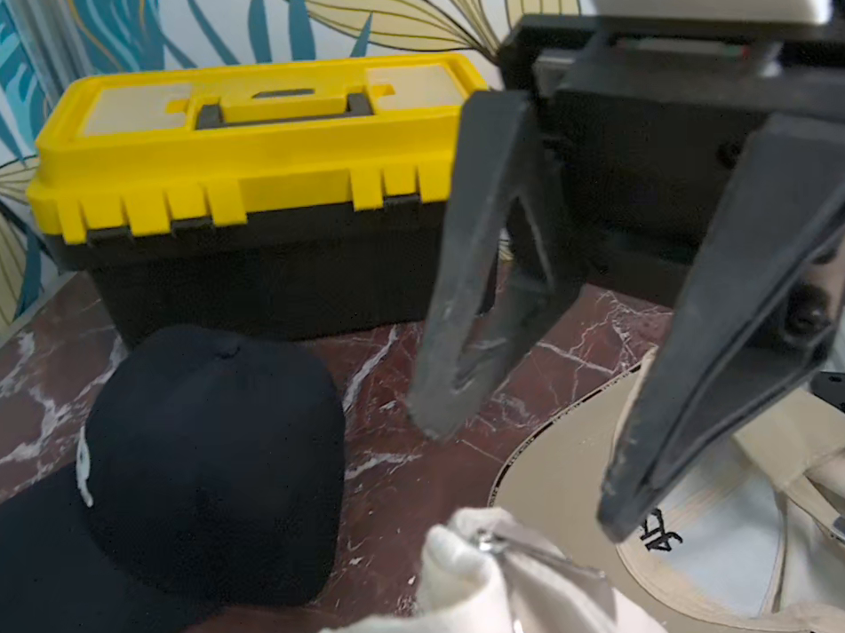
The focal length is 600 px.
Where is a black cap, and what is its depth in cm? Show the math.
Position in the image: (187, 520)
Edge pixels: (109, 380), (186, 628)
Span in the image = √((186 - 109)² + (628 - 380)²) = 260 px
Actual span ≈ 14.8 cm
Distance = focal length · actual span / span in the image = 600 · 14.8 / 260 = 34.2 cm
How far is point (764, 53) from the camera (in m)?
0.124
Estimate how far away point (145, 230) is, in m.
0.423
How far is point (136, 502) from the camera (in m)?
0.338
